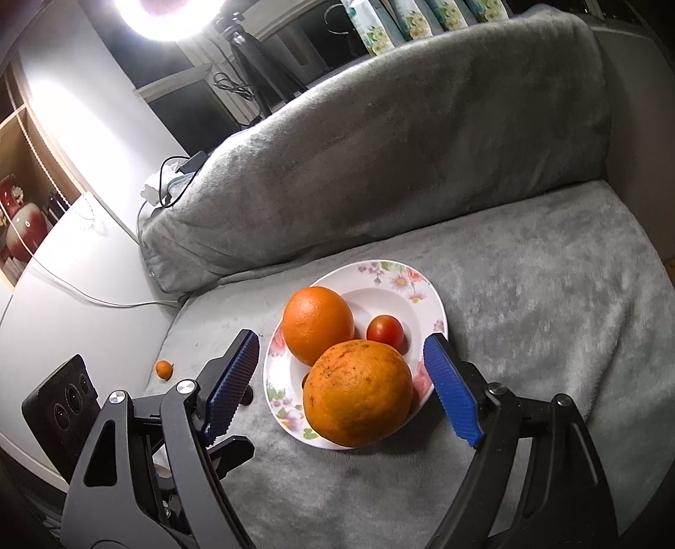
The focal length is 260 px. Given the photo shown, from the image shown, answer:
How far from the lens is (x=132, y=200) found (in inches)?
18.82

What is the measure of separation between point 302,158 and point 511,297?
0.242 m

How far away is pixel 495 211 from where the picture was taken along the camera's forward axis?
0.805ft

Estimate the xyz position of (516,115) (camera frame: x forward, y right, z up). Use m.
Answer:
(0.172, 0.167, 0.142)

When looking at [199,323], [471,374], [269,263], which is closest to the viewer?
[471,374]

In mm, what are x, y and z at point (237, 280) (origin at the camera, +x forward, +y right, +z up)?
(465, -191, -26)

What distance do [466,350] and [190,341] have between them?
1.523 ft

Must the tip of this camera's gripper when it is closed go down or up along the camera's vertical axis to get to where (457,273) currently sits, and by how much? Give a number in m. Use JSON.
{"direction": "up", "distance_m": 0.030}

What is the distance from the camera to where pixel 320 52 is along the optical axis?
882 mm

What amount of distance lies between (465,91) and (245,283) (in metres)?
0.433

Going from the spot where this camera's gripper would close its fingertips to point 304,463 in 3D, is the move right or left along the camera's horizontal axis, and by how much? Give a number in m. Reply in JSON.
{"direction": "left", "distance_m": 0.030}

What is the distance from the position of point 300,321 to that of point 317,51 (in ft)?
4.047

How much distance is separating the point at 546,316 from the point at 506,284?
4.9cm

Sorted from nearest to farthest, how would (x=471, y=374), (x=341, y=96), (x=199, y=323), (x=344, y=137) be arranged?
(x=471, y=374) → (x=341, y=96) → (x=344, y=137) → (x=199, y=323)

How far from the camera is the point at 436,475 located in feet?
0.400

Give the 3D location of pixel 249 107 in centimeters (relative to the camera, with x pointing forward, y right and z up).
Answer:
(90.3, -38.0, 66.9)

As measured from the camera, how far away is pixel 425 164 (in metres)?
0.240

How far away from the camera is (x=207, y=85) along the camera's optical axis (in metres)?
0.794

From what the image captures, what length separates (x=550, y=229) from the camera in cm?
18.9

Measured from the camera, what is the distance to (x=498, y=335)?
0.168 meters

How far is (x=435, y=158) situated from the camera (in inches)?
9.18

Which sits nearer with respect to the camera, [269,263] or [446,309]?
[446,309]

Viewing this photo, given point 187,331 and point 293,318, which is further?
point 187,331

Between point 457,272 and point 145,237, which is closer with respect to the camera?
point 457,272

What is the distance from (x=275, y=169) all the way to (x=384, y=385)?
0.242 meters

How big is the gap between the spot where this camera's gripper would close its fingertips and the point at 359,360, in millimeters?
23

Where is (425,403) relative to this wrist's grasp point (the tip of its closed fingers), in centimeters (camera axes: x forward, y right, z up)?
(3.7, 6.3, -6.5)
